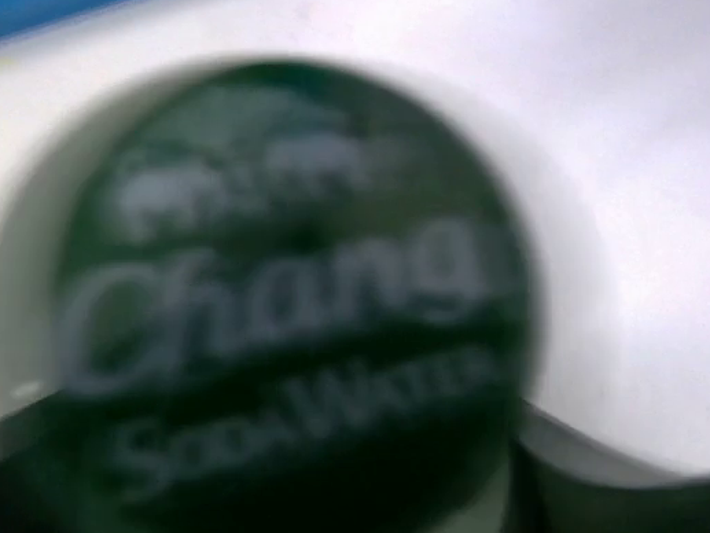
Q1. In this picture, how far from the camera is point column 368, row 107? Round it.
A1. Close to 24 centimeters.

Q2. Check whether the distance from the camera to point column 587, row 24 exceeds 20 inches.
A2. no

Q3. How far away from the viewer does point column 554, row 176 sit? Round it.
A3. Looks like 24 centimeters.

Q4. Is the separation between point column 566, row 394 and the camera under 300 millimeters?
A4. yes

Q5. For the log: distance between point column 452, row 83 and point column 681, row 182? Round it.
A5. Best guess: 11 centimeters.

